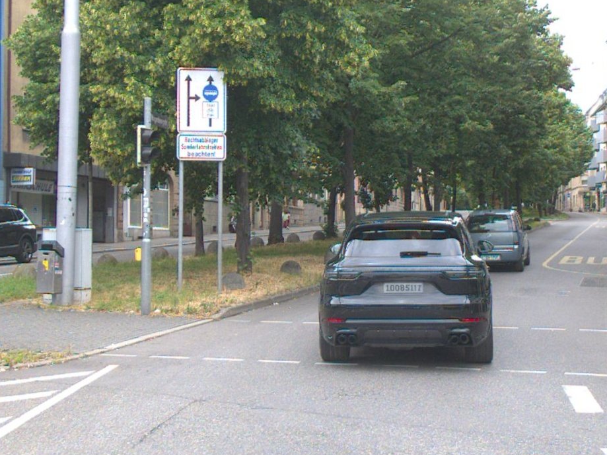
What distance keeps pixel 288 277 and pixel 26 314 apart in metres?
7.03

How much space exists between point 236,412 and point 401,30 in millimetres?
22217

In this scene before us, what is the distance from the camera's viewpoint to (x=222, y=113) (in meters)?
19.4

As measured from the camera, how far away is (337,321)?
37.0 feet

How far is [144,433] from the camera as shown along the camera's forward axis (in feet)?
26.5

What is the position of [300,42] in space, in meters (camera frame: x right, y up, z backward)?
(-0.07, 3.36, -20.33)

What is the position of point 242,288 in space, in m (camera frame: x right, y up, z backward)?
(-1.13, -1.09, -19.88)

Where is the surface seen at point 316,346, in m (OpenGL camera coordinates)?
(0.16, -1.45, -13.60)

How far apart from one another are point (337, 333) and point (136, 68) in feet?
32.2

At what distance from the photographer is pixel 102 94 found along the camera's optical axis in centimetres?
2005

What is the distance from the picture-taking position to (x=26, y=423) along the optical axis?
8.39 meters

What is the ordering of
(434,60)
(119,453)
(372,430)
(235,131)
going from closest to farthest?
(119,453), (372,430), (235,131), (434,60)

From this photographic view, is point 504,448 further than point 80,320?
No

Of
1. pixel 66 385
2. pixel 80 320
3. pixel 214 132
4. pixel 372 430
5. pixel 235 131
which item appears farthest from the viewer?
pixel 235 131

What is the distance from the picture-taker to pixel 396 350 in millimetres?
11400

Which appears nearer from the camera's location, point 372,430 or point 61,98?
point 372,430

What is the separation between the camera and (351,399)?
9.66 meters

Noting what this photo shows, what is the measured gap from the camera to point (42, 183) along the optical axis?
41747 mm

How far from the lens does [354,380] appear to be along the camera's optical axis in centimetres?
1089

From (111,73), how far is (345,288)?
10.5 meters

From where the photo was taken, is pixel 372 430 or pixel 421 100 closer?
pixel 372 430

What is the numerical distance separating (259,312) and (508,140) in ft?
87.7

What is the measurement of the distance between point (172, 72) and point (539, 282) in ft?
31.7
